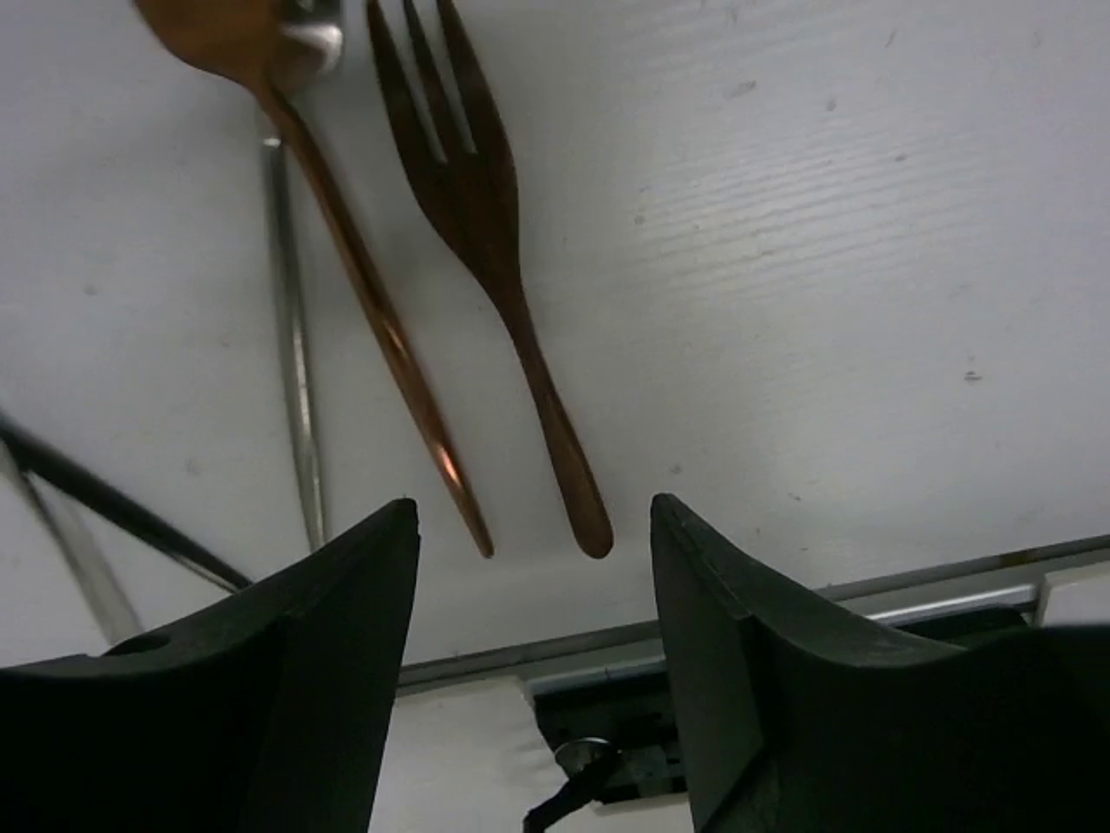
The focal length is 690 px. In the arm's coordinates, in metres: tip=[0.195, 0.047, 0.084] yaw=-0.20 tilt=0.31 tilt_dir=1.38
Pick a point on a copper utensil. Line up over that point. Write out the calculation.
Copper utensil: at (233, 39)
Spot straight below the gripper: (540, 379)
Gap right in the picture ~ -0.056 m
Gap up in the picture ~ 0.089 m
Picture right, in the arm's axes = (cos(yaw), sin(yaw)) = (cos(-0.20), sin(-0.20)) = (0.980, -0.199)
Picture up, in the arm's axes = (-sin(yaw), cos(yaw)) = (0.199, 0.980)
Move = gap right * picture right + gap up * picture up = -0.056 * (0.980, -0.199) + 0.089 * (0.199, 0.980) = (-0.037, 0.098) m
Goal = tip + move = (0.195, 0.047) + (-0.037, 0.098) = (0.158, 0.145) m
Distance to move = sqrt((-0.037)**2 + 0.098**2) = 0.105 m
Lined up to begin with (within 0.02 m)? 0.105 >= 0.02, so no
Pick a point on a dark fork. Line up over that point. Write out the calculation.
Dark fork: at (463, 191)
Spot straight below the gripper: (540, 379)
Gap right in the picture ~ -0.017 m
Gap up in the picture ~ 0.055 m
Picture right, in the arm's axes = (cos(yaw), sin(yaw)) = (cos(-0.20), sin(-0.20)) = (0.980, -0.199)
Picture up, in the arm's axes = (-sin(yaw), cos(yaw)) = (0.199, 0.980)
Move = gap right * picture right + gap up * picture up = -0.017 * (0.980, -0.199) + 0.055 * (0.199, 0.980) = (-0.006, 0.057) m
Goal = tip + move = (0.195, 0.047) + (-0.006, 0.057) = (0.189, 0.104) m
Distance to move = sqrt((-0.006)**2 + 0.057**2) = 0.057 m
Lined up to begin with (within 0.02 m)? 0.057 >= 0.02, so no
